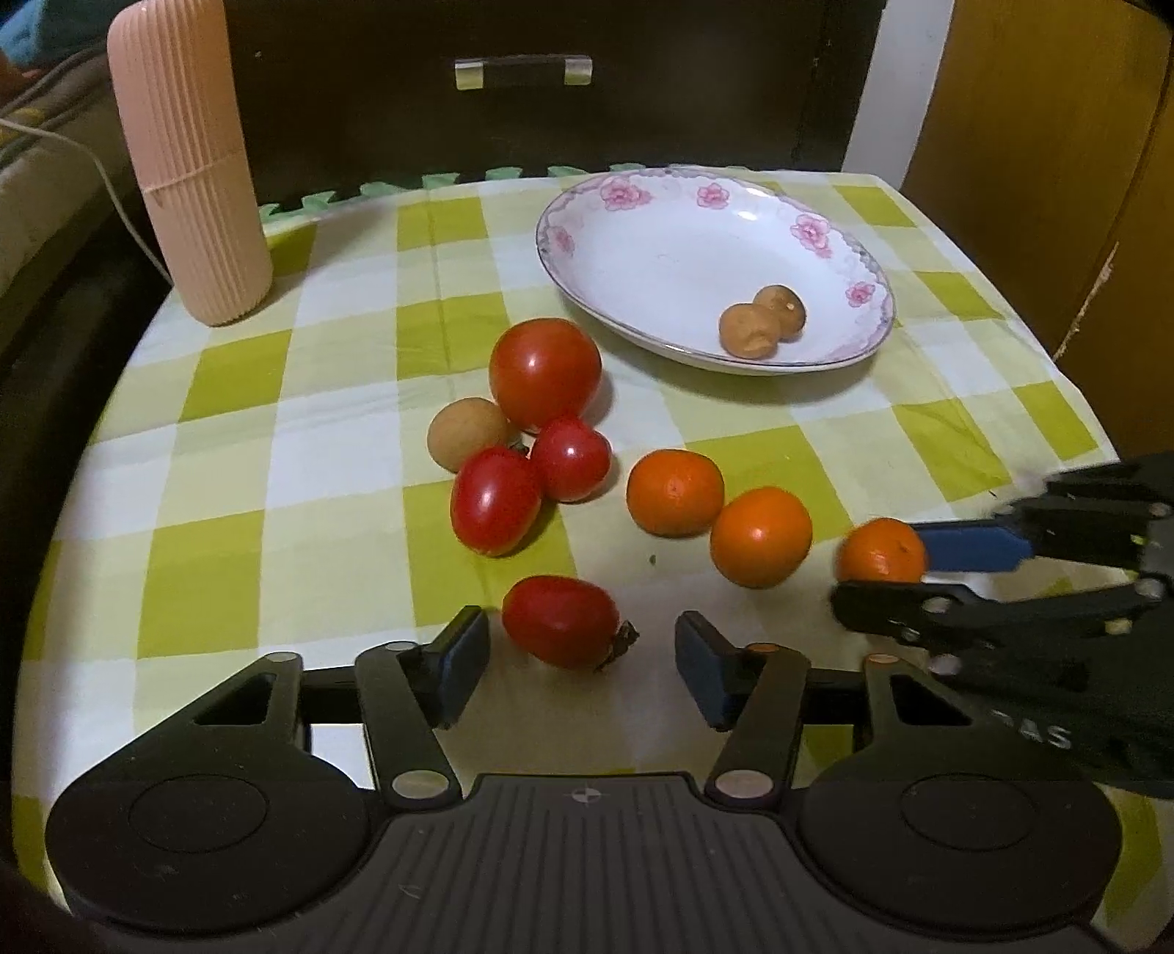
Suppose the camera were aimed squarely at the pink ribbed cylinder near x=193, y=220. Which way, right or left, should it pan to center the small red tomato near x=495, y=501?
right
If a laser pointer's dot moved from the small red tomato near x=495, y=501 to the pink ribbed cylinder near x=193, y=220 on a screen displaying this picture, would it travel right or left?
left
